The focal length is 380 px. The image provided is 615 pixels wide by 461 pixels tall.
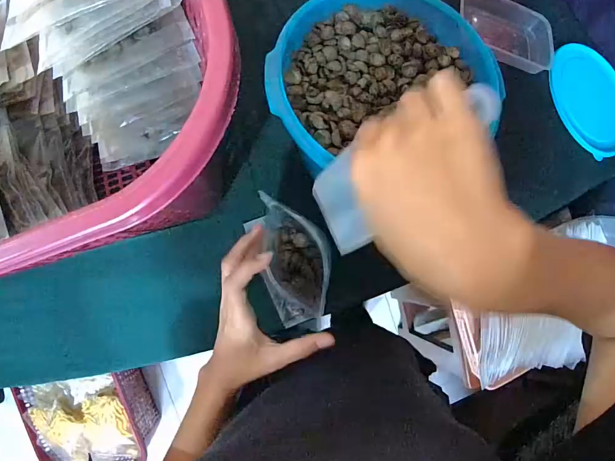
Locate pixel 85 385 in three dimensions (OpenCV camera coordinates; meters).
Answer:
(-0.619, 0.471, 0.894)

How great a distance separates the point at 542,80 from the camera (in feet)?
1.59

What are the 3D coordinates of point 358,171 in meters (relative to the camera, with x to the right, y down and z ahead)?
(0.024, -0.027, 0.174)

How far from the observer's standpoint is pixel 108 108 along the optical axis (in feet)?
1.05

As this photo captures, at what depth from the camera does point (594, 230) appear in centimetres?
53.6

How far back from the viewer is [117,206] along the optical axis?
156 mm

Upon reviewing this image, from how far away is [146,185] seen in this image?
155 mm

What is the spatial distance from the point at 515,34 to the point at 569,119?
0.17 meters

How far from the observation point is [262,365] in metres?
0.30

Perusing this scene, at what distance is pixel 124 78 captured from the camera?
298 mm

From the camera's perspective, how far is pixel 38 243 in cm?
15.6

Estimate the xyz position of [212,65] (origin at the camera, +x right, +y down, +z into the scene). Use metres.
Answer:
(-0.043, -0.075, 0.158)

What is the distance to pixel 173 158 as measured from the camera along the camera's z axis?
0.15 meters
